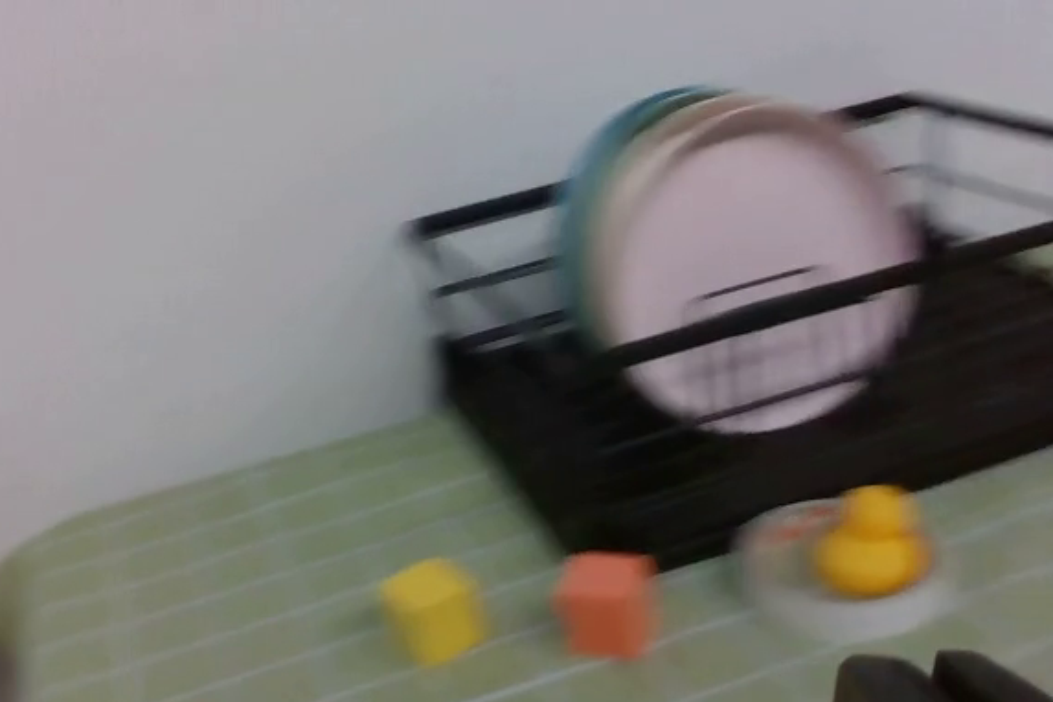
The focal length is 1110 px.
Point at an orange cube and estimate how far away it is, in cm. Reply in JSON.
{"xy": [603, 601], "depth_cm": 53.1}
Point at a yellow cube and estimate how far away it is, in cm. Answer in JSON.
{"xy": [432, 598], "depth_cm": 55.3}
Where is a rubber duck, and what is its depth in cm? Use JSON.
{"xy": [873, 555], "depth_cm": 53.7}
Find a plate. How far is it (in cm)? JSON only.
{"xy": [758, 206], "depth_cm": 65.1}
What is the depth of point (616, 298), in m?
0.642
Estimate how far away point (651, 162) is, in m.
0.618
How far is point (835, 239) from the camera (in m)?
0.672
